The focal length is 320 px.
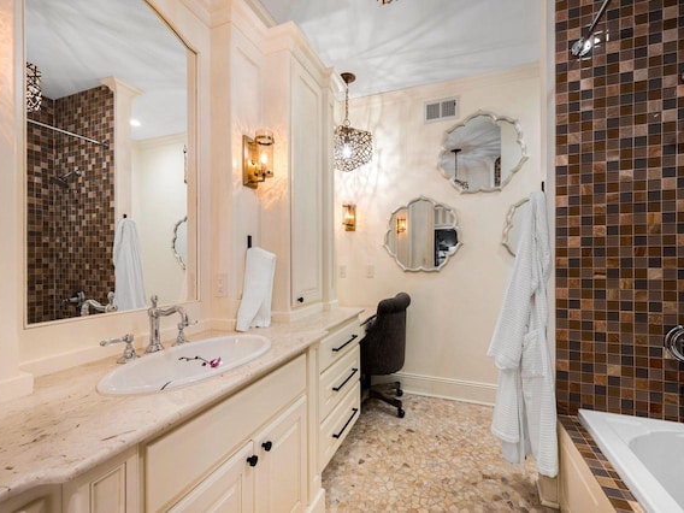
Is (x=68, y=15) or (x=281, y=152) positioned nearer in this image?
(x=68, y=15)

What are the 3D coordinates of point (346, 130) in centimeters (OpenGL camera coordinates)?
(4, 109, -276)

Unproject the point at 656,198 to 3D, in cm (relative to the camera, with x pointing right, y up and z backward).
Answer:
(143, 26, -141)

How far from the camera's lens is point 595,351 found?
151cm

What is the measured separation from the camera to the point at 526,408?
158 centimetres

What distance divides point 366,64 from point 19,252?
250 centimetres

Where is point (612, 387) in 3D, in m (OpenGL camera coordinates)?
(1.28, -0.62, -1.48)

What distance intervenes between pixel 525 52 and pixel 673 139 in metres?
1.48

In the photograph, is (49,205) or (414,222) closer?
(49,205)

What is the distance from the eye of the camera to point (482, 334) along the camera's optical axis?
109 inches

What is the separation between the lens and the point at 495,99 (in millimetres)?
2724

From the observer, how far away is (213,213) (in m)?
1.76

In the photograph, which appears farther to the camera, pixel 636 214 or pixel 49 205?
pixel 636 214

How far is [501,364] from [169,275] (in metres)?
1.70

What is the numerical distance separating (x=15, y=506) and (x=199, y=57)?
187 centimetres

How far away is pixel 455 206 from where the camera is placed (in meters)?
2.86

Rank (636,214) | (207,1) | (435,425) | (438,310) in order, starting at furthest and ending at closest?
(438,310)
(435,425)
(207,1)
(636,214)

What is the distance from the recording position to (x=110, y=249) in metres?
1.31

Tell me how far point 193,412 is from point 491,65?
3.12 m

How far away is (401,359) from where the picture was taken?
104 inches

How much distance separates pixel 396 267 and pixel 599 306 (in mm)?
1717

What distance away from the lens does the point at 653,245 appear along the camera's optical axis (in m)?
1.42

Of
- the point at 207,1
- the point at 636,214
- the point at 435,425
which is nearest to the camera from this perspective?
the point at 636,214
